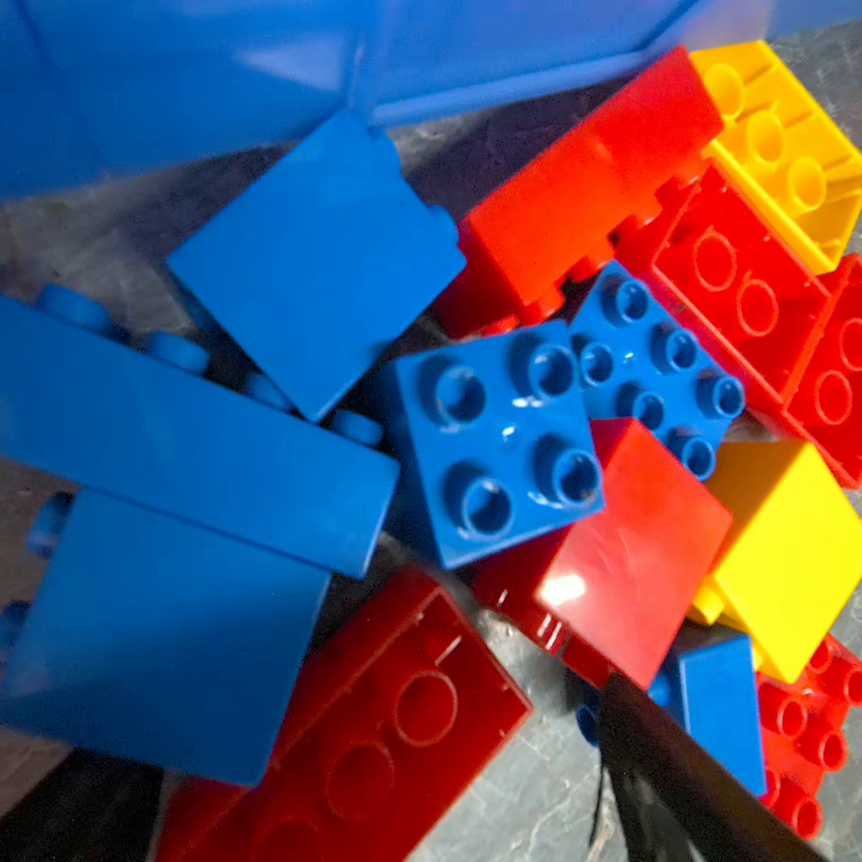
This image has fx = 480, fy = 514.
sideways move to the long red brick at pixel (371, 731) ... Left: 0.2 centimeters.
